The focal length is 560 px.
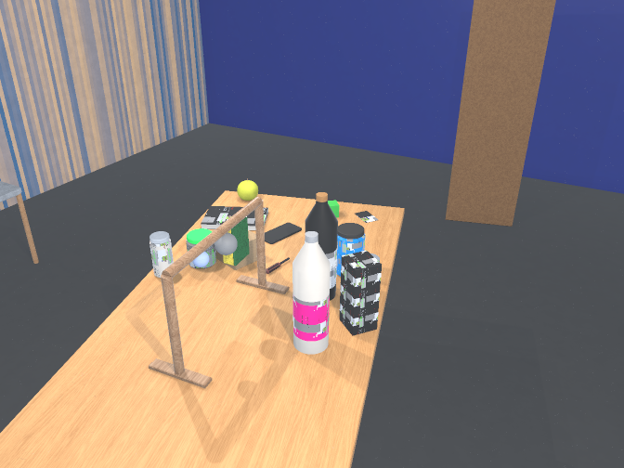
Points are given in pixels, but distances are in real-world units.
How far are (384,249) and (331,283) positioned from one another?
349 millimetres

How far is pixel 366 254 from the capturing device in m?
1.41

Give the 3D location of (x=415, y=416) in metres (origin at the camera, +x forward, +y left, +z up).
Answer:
(2.138, -0.391, -0.693)

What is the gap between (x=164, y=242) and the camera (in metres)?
1.62

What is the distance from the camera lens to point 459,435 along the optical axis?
2059 mm

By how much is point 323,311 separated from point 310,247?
16.8 centimetres

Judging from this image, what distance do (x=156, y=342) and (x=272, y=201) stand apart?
89.2 cm

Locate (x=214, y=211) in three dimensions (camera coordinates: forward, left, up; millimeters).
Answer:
(2039, 359, 84)

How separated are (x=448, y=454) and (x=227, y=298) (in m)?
1.01

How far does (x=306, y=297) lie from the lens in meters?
1.29

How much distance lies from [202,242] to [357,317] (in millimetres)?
434

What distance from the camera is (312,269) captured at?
1260 mm

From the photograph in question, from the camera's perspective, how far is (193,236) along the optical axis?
1.69 m

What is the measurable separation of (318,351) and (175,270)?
16.54 inches

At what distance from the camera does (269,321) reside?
1483 mm

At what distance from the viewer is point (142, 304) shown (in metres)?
1.55

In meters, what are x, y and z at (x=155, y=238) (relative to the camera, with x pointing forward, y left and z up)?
(1.611, 0.460, -0.013)

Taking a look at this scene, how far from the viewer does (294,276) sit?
1.29 m
